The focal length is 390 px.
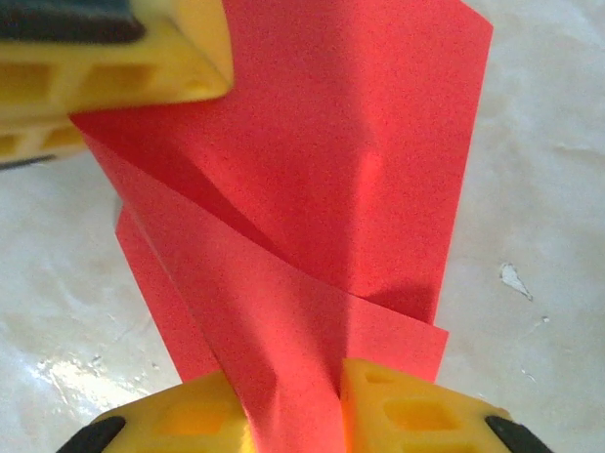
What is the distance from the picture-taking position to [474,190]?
11.8 centimetres

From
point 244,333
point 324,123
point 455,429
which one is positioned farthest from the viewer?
point 324,123

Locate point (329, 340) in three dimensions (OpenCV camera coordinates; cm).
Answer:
(0.7, 3.1, 10.3)

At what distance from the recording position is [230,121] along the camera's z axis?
113mm

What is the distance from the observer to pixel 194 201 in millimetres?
107

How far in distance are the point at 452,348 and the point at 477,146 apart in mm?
62

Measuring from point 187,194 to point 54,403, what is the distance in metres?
0.071

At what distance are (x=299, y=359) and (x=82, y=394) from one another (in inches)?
2.55

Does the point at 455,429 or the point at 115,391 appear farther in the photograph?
the point at 115,391

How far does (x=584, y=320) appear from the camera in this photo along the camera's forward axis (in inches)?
4.41

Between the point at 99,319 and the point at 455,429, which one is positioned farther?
the point at 99,319

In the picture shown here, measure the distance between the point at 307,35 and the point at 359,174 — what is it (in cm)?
4.5

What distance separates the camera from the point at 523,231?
0.382ft

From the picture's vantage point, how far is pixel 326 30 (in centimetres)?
11.6

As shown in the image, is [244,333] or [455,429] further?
[244,333]

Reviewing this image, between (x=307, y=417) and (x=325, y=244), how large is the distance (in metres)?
0.045

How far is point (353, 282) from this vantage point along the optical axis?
0.357 feet

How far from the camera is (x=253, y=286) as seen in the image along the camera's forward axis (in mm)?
101

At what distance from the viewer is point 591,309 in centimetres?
11.3

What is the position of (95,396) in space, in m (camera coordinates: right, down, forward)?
(-0.059, 0.049, 0.108)

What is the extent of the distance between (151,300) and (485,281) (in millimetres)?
98

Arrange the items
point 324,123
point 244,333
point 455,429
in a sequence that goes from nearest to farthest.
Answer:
point 455,429
point 244,333
point 324,123

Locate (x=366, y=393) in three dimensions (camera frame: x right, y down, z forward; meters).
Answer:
(0.012, 0.031, 0.071)
